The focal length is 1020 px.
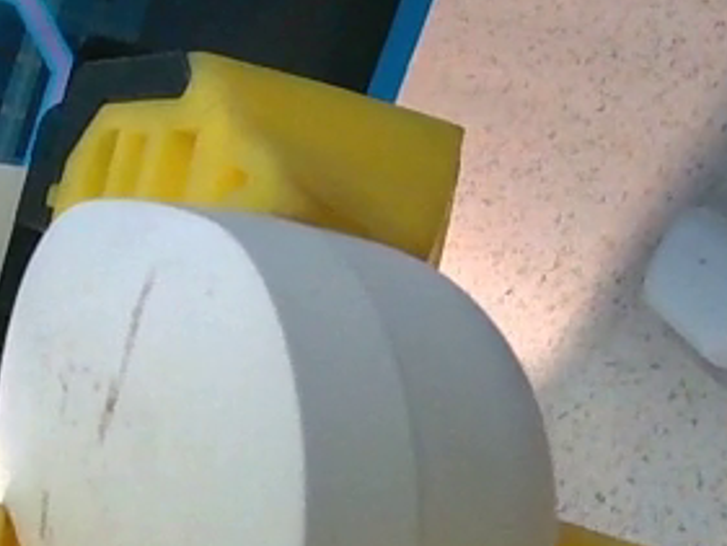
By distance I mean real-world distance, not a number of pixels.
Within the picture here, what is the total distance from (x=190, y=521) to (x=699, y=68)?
1.337 feet

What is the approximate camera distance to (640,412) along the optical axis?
0.417 m

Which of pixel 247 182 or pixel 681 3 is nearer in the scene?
pixel 247 182

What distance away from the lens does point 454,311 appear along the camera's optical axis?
7.3cm

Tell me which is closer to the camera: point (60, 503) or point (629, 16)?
point (60, 503)

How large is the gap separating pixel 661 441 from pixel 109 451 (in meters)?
0.358

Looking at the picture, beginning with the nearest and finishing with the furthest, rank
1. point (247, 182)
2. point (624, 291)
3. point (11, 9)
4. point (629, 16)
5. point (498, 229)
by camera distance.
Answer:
point (247, 182)
point (624, 291)
point (629, 16)
point (498, 229)
point (11, 9)

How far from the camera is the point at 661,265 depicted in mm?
395

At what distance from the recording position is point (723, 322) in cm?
36.7

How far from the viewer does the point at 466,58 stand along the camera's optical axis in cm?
60.8

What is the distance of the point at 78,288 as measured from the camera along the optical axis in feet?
0.267

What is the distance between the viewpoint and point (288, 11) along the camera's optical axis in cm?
71.4

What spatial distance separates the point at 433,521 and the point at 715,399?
34.4cm

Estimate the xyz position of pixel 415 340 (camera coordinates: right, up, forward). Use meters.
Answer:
(0.003, -0.004, 0.068)

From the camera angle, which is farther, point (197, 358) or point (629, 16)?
point (629, 16)

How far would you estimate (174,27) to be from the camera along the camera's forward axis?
2.258 ft

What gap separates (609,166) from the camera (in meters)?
0.469

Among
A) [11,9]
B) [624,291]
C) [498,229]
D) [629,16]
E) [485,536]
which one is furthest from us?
[11,9]

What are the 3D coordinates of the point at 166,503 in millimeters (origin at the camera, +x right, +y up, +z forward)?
(-13, -15, 67)

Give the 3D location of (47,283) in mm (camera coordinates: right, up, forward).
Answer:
(-28, -1, 87)

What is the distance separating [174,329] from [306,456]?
0.052 feet

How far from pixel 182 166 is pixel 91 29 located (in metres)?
0.599
